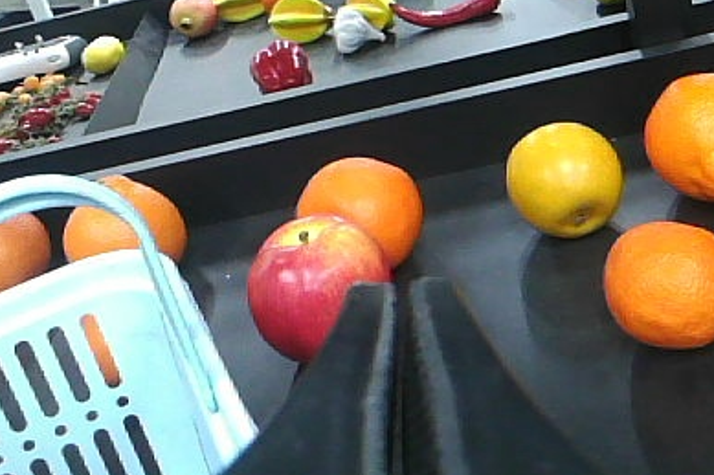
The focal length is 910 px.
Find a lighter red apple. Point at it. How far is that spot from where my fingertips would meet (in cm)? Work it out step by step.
Where the fingertips would meet: pixel (395, 352), depth ≈ 12.0 cm
Lighter red apple: pixel (314, 255), depth ≈ 58.9 cm
Forward = object depth − fingertip depth = 58.9 − 12.0 = 46.9 cm
Right of the fingertips ≈ -5.2 cm
Down from the fingertips ≈ 5.5 cm
Distance = √(forward² + right² + down²) = √(46.9² + (-5.2)² + 5.5²) = 47.5 cm
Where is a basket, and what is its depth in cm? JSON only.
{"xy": [74, 397], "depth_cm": 48.6}
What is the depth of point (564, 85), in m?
0.80
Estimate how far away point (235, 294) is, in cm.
73.5
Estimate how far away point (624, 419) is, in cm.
50.0
